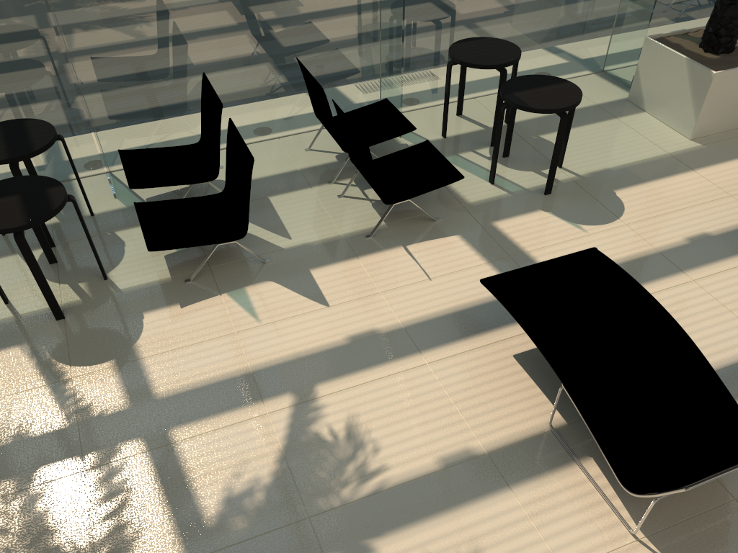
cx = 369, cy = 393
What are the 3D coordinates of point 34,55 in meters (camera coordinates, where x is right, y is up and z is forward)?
(-2.74, 2.77, 5.15)

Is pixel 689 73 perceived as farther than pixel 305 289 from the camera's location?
Yes

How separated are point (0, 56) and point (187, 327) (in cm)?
283

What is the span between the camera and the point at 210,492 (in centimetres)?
364

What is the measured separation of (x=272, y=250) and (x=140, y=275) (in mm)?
1067

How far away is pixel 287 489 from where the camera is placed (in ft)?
11.9

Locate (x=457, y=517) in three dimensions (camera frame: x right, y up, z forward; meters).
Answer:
(0.49, -0.69, 3.50)

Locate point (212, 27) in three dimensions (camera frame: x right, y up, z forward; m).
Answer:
(-1.37, 3.21, 5.51)

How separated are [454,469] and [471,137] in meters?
4.10

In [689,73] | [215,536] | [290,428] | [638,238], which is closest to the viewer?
[215,536]

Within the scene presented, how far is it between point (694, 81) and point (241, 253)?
465 centimetres

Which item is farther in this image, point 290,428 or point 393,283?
point 393,283

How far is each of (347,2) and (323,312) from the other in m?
3.21

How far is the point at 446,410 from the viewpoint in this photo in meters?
4.02

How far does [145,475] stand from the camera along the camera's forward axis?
146 inches

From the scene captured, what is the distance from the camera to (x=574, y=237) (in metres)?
5.23

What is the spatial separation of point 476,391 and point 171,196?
137 inches

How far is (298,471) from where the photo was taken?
372 cm

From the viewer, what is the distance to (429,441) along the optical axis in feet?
12.7

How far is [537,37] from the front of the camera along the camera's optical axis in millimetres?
6759

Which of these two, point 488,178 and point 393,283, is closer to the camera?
point 393,283

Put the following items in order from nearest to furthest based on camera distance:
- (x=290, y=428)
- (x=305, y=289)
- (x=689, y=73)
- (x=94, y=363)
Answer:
(x=290, y=428)
(x=94, y=363)
(x=305, y=289)
(x=689, y=73)

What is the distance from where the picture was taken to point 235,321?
4.60 meters
